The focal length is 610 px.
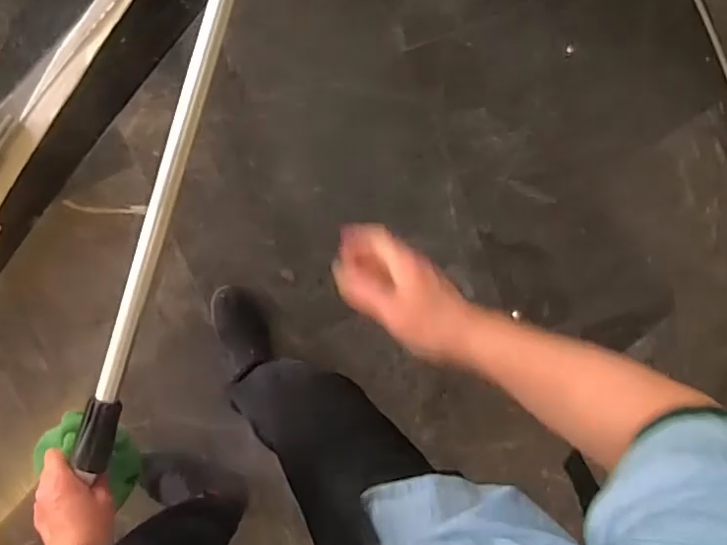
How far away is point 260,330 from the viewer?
1148mm

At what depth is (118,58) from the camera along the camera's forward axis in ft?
3.332

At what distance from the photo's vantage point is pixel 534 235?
140.9 cm

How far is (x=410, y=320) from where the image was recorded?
1.675 feet

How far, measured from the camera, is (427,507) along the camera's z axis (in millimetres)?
524

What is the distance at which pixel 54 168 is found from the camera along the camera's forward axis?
3.266 feet

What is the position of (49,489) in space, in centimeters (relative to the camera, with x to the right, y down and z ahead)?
(-28.7, 21.1, 49.0)

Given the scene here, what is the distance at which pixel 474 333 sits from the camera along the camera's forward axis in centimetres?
49.1

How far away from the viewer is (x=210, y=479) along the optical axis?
1.167 m

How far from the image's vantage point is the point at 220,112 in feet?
3.551
